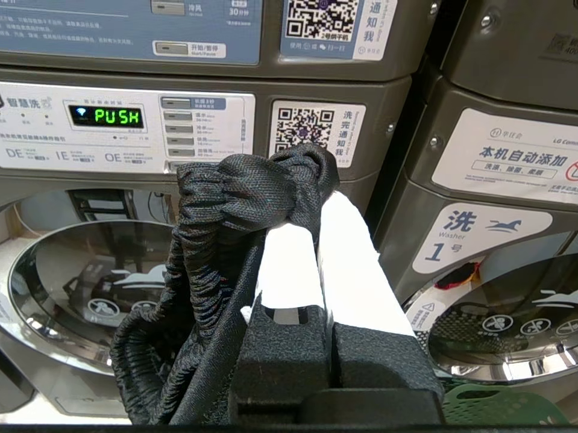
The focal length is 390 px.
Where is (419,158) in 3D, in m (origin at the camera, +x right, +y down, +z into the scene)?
(0.158, -0.071, 0.485)

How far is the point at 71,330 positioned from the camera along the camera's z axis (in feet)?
2.337

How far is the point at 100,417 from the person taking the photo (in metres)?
1.018

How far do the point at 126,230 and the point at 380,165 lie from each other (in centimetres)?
35.6

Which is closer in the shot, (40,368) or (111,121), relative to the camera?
(111,121)

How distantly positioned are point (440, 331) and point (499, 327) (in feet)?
0.373

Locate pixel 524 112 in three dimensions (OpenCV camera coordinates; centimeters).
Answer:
(24.2, -10.7, 41.0)

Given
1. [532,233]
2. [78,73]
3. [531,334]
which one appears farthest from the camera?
[531,334]

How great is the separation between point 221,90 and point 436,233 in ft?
1.136

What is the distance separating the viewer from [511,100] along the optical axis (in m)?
0.401

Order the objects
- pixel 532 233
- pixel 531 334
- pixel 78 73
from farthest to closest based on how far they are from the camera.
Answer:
pixel 531 334
pixel 532 233
pixel 78 73

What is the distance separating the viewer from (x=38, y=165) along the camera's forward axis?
42.9cm

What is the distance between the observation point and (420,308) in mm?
684

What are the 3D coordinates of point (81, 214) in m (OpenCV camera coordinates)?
(-0.272, -0.003, 0.505)

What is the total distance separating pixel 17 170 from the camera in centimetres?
43.2

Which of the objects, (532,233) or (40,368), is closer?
(532,233)

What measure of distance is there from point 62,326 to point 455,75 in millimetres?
736

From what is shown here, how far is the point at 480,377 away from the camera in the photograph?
86.6 centimetres

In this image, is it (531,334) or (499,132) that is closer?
(499,132)

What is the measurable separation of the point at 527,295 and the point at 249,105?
23.14 inches

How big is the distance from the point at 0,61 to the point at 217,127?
0.661ft

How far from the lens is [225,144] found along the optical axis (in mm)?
430

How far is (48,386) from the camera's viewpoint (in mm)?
874
